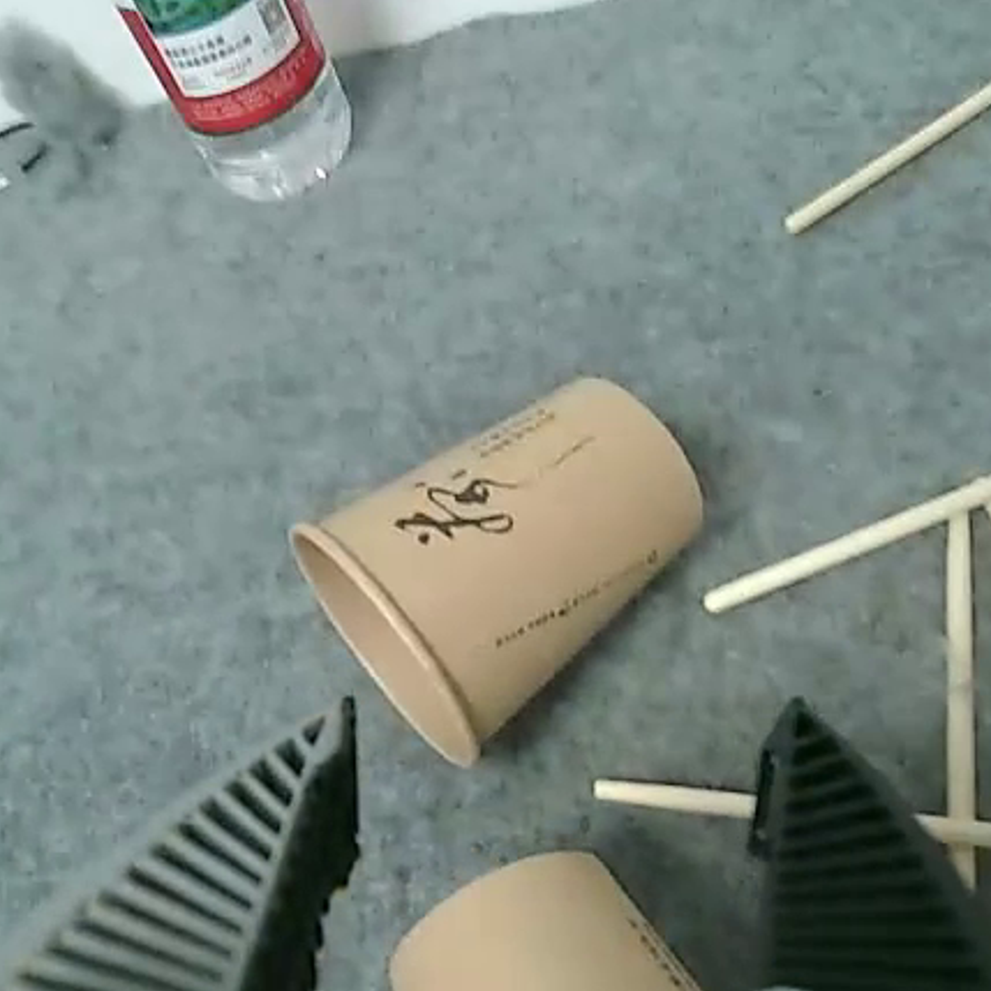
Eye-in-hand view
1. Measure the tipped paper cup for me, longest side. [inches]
Approximately 4.2 inches.
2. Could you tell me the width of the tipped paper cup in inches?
That'd be about 2.3 inches.
